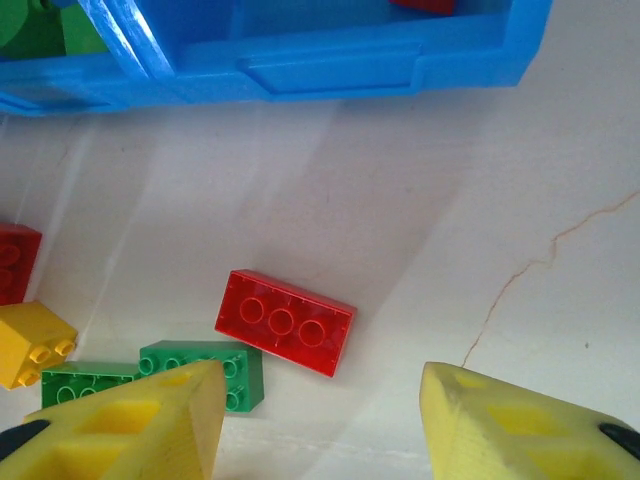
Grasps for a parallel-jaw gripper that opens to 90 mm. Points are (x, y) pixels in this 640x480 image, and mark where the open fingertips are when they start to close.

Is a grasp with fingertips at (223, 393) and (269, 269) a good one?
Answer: No

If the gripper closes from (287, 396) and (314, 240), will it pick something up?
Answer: Yes

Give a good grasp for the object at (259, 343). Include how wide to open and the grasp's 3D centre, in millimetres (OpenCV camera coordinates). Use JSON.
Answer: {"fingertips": [[233, 257], [355, 377]], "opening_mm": 89, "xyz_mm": [-14, 39, 204]}

